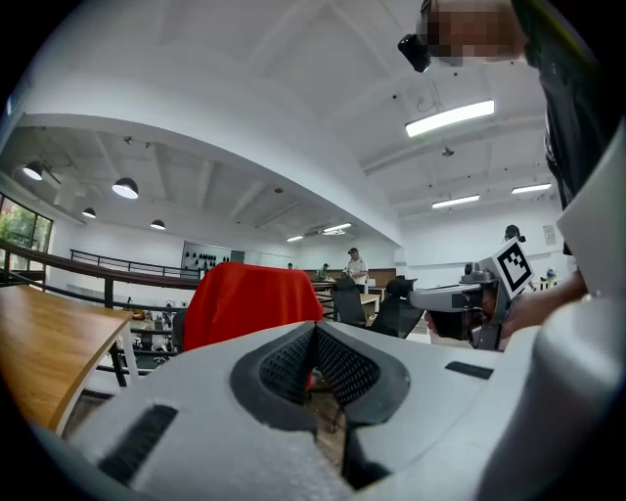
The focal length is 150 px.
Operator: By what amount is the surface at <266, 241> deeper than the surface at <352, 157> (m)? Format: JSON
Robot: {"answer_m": 3.86}
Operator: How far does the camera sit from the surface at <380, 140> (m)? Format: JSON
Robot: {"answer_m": 2.48}
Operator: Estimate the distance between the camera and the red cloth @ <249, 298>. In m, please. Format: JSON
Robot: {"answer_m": 0.35}
